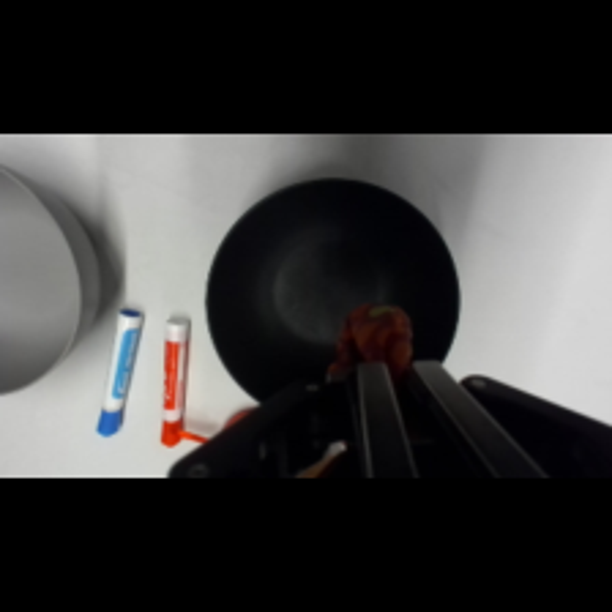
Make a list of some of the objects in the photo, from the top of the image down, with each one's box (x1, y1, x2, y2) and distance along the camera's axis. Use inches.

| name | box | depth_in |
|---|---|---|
| gray bowl | [0, 167, 101, 396] | 11.3 |
| black bowl | [208, 180, 459, 402] | 11.2 |
| blue marker | [98, 309, 145, 437] | 11.0 |
| red marker | [161, 317, 191, 448] | 11.1 |

